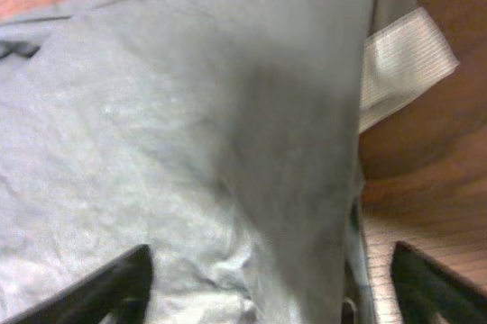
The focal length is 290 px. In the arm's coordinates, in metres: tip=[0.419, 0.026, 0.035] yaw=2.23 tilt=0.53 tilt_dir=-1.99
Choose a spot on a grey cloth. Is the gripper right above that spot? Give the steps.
Grey cloth: at (170, 124)
Spot straight below the gripper: (294, 238)
Offset right in the picture: about -0.065 m
Offset up in the picture: about 0.055 m
Picture right, in the arm's axes = (cos(yaw), sin(yaw)) = (cos(2.23), sin(2.23)) = (-0.612, 0.790)
Picture up, in the arm's axes = (-sin(yaw), cos(yaw)) = (-0.790, -0.612)
Move = offset right * picture right + offset up * picture up = -0.065 * (-0.612, 0.790) + 0.055 * (-0.790, -0.612) = (-0.004, -0.085) m
New position = tip + move = (0.419, 0.026) + (-0.004, -0.085) = (0.415, -0.059) m
Distance to move = sqrt((-0.004)^2 + (-0.085)^2) = 0.085 m
Lined up (within 0.02 m)? 0.085 >= 0.02, so no
